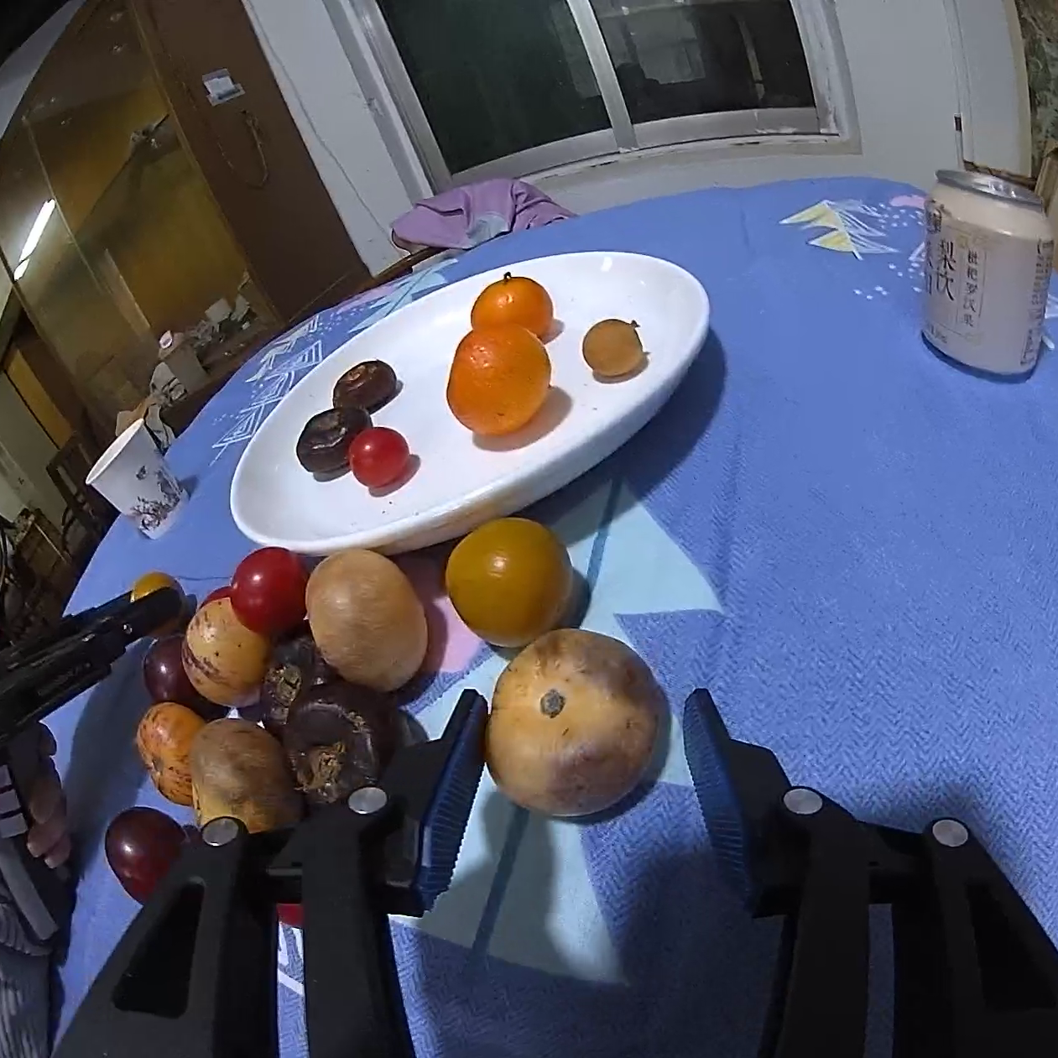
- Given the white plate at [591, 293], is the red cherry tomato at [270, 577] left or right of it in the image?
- left
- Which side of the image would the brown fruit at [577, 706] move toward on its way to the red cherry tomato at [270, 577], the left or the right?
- left
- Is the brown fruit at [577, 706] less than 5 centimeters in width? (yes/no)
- yes
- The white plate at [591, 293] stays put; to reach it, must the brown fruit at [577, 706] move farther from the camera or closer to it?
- farther
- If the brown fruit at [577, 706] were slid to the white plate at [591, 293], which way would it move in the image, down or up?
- up
